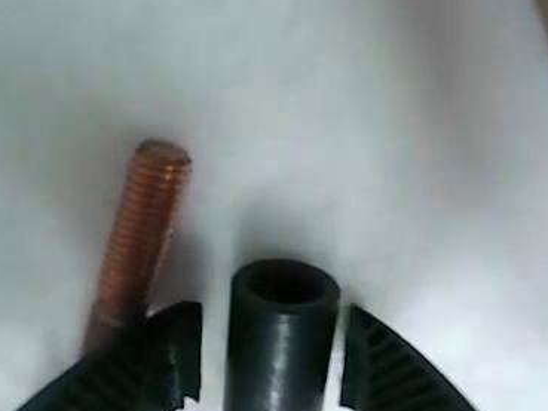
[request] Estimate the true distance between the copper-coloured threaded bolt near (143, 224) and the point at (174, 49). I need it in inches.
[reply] 1.1 in
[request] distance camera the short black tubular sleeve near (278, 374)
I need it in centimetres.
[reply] 11.9 cm
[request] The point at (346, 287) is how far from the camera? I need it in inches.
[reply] 5.1 in
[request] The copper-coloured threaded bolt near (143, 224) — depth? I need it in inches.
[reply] 4.4 in
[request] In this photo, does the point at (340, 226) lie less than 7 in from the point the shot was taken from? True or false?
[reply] True
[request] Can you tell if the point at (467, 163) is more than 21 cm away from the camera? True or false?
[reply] False
